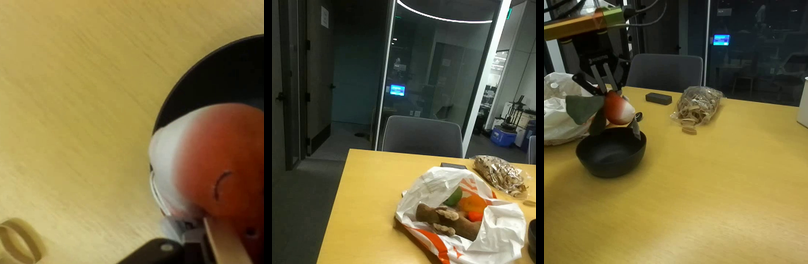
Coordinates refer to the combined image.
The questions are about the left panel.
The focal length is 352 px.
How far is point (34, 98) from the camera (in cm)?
34.2
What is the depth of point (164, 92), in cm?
31.6
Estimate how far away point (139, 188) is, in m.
0.339
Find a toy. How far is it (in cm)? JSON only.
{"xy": [237, 154], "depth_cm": 12.8}
